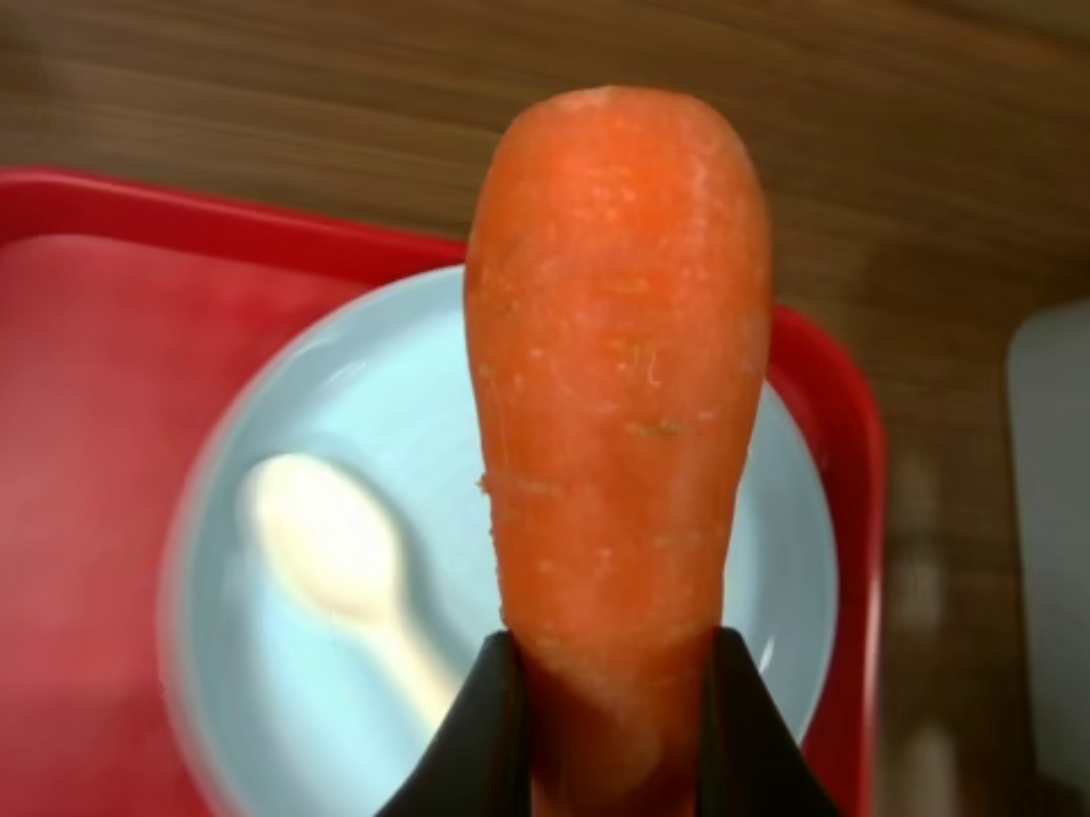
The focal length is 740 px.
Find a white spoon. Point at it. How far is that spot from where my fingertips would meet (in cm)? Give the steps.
Where the fingertips would meet: at (613, 671), depth ≈ 9.5 cm
White spoon: at (337, 557), depth ≈ 20.1 cm
Ahead = object depth - fingertip depth = 20.1 - 9.5 = 10.6 cm
Right of the fingertips ≈ -7.7 cm
Down from the fingertips ≈ 0.6 cm
Distance = √(ahead² + right² + down²) = √(10.6² + (-7.7)² + 0.6²) = 13.1 cm
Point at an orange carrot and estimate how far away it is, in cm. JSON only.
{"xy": [621, 361], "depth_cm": 7.6}
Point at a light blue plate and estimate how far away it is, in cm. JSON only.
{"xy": [805, 534], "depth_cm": 23.4}
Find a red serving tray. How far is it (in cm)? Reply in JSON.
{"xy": [51, 409], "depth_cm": 20.5}
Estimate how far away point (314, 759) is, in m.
0.20
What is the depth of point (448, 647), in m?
0.21
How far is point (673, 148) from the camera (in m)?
0.08
